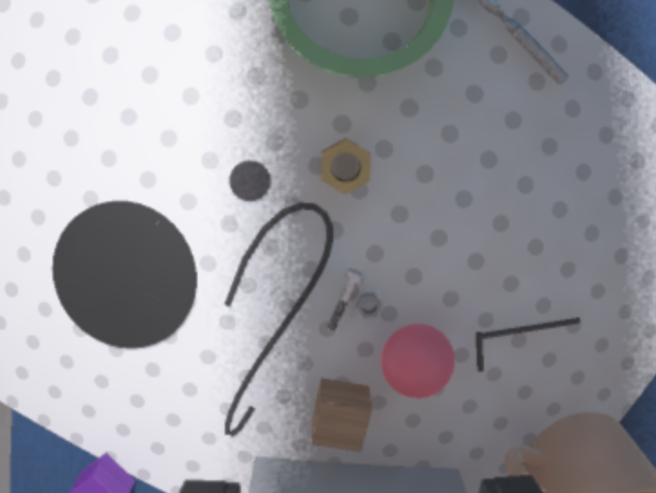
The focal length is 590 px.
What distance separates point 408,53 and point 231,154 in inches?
4.37

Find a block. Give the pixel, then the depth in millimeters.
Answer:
[341, 415], 329 millimeters

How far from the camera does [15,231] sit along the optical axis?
1.086 ft

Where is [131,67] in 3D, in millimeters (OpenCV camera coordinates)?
(-108, -102, 310)

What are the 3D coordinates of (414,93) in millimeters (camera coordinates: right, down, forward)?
(47, -84, 315)

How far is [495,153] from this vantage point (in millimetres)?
323

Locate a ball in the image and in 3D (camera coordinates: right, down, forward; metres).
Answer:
[417,361], at (0.048, 0.061, 0.310)

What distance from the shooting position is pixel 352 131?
320mm

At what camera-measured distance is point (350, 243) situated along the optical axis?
336mm

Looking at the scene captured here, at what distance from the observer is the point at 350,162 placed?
324mm

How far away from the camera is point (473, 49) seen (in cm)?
30.9

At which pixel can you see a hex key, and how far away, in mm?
(515, 330), 345 mm

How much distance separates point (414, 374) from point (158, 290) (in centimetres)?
15.5

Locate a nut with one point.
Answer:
(352,182)

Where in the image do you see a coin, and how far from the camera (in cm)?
(249,180), 32.4 cm

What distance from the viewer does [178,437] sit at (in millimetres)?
366

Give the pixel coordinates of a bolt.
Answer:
(345, 296)

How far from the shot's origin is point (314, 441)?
0.333m
